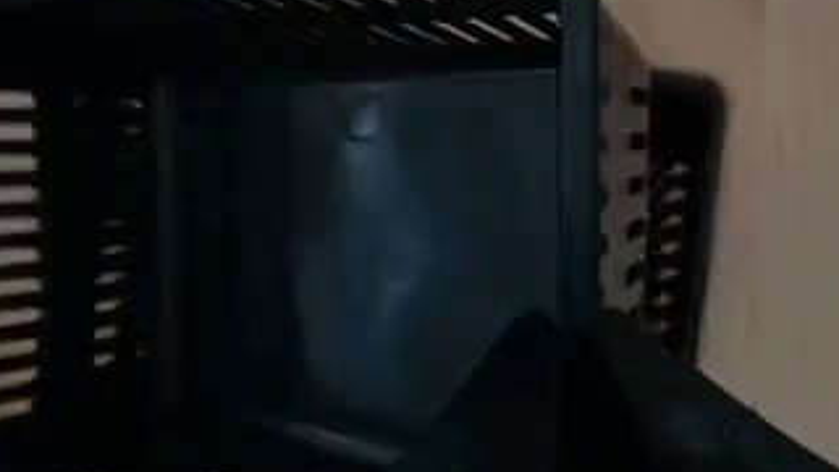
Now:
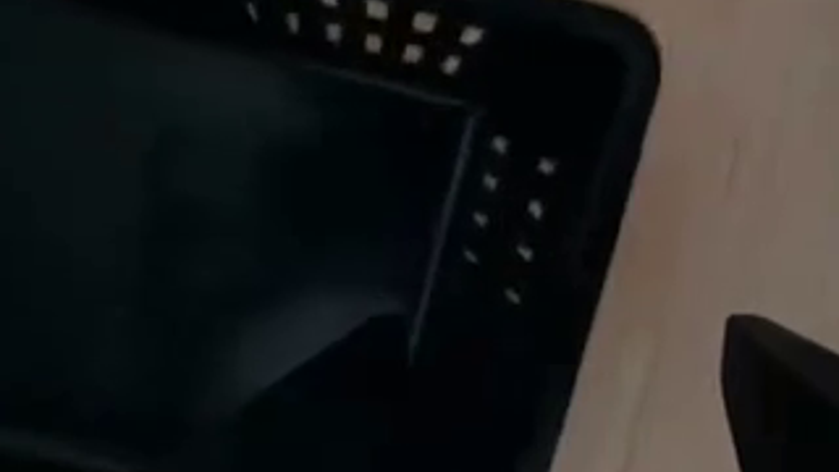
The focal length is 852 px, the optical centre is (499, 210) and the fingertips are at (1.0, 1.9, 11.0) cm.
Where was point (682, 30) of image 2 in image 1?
[730, 72]
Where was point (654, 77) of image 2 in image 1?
[725, 110]
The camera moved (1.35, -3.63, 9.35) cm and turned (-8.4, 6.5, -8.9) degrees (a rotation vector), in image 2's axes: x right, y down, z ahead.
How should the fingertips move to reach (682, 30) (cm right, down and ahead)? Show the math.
In image 1: (730, 72)
Lens distortion: small
Without the rotation = (730, 72) rotated by (8.4, -6.5, 8.9) degrees = (663, -24)
Shift in y = -24 - 30 = -54 px
Pixels from centre = -24 - 210 = -234 px
Depth = (focal length · move down - pixels from centre · move ahead) / shift = (852 · (-3.63) - (-234) · 9.35) / (-54) = (-3092.76 - (-2187.9)) / (-54) = -904.86 / (-54) = 16.8 cm
Right of the camera = (x - centre x) · depth / focal length = (682 - 499) · 16.8 / 852 = 3.6 cm
Down from the camera = (y - centre y) · depth / focal length = (30 - 210) · 16.8 / 852 = -3.5 cm
From the fingertips = (right, down, depth) - fingertips = (3.6, -3.5, 16.8) - (1.0, 1.9, 11.0) = (2.6, -5.4, 5.8) cm
If I closed now, would that point be between the fingertips? no
